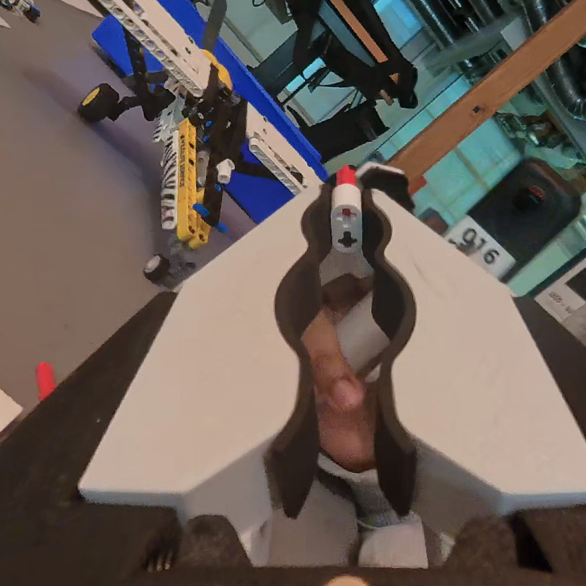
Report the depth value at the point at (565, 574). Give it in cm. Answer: Estimated at 5.7 cm.
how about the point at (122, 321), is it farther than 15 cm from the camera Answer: yes
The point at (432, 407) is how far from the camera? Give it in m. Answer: Around 0.075 m.
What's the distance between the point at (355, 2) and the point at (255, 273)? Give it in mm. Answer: My estimate is 1870 mm.
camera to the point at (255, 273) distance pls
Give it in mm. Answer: The point at (255, 273) sits about 102 mm away.
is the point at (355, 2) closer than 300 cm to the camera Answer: yes
